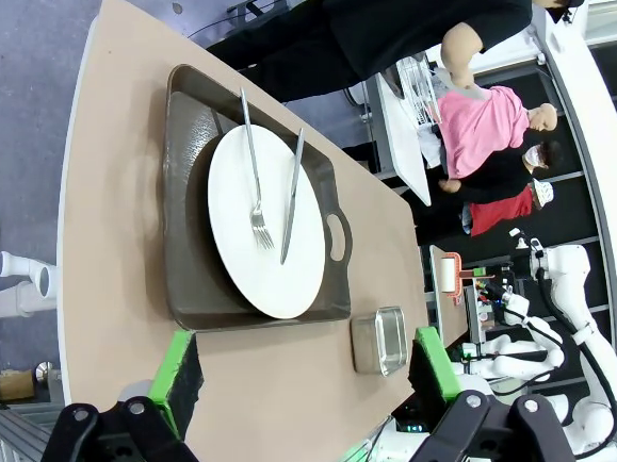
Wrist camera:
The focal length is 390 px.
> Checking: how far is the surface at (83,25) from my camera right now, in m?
1.056 meters
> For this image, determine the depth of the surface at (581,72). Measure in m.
2.807 meters
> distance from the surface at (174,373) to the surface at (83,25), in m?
1.425 meters
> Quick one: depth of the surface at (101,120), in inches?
12.4 inches
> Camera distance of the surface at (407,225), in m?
1.225 meters
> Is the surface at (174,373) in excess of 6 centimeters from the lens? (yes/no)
Yes
